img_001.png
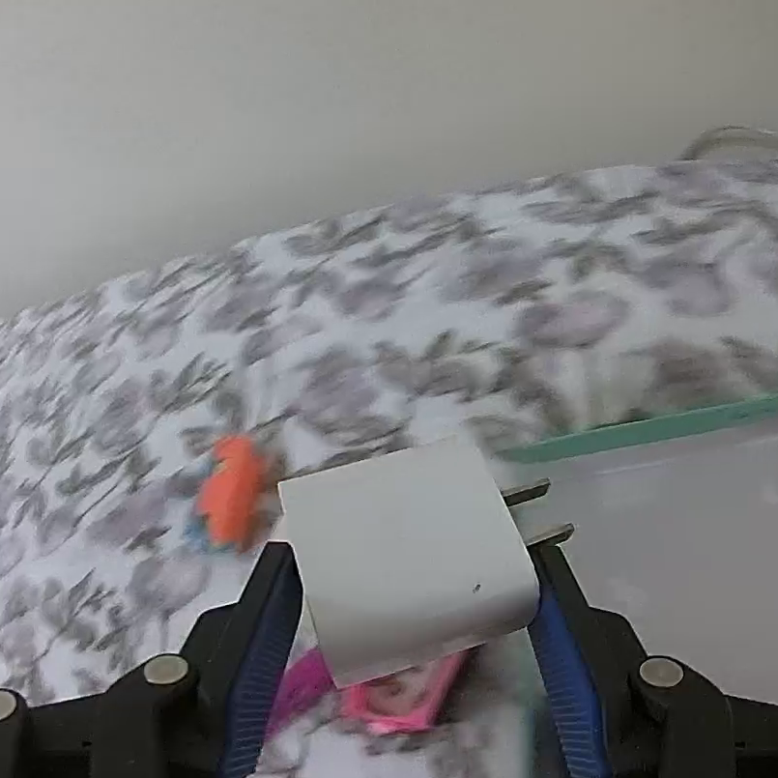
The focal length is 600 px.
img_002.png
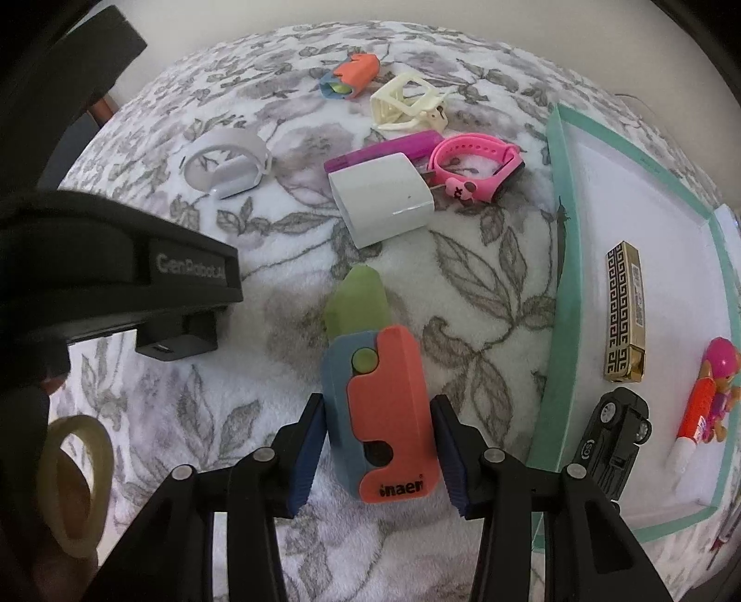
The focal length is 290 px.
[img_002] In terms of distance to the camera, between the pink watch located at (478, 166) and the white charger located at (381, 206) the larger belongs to the pink watch.
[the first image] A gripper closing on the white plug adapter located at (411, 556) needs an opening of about 4.1 cm.
